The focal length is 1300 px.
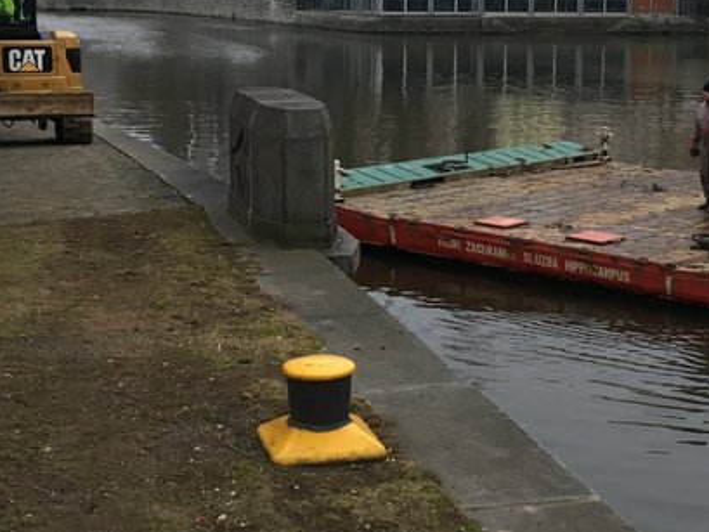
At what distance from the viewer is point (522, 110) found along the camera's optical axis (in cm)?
3575

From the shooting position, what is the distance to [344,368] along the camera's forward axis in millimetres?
6078

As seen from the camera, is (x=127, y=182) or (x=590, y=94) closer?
(x=127, y=182)

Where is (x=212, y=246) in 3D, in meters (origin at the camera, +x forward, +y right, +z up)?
(10.75, -1.17, 0.16)

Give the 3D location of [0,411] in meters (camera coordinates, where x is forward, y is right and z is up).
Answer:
(6.72, -1.79, -0.73)

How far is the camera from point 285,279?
9630mm

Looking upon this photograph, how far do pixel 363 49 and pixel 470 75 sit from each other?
13.0 meters

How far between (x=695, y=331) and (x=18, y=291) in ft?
23.9

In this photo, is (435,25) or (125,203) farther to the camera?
(435,25)

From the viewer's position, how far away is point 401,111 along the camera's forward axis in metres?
35.1

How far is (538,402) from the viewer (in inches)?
445

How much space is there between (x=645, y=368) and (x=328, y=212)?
3.65 m

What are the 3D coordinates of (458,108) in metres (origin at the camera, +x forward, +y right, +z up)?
(36.07, 2.92, 4.43)

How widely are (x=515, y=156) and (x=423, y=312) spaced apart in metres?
7.36

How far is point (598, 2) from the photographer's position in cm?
7142

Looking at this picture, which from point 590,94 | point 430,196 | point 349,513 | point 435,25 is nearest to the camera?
point 349,513

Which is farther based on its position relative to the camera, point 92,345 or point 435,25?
point 435,25

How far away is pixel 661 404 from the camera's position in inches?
446

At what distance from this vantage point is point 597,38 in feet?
224

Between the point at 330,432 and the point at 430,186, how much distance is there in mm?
13553

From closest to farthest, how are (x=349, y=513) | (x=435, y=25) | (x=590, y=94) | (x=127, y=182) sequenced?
(x=349, y=513) < (x=127, y=182) < (x=590, y=94) < (x=435, y=25)

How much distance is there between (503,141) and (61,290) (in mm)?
20507

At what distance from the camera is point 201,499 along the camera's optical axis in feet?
18.6
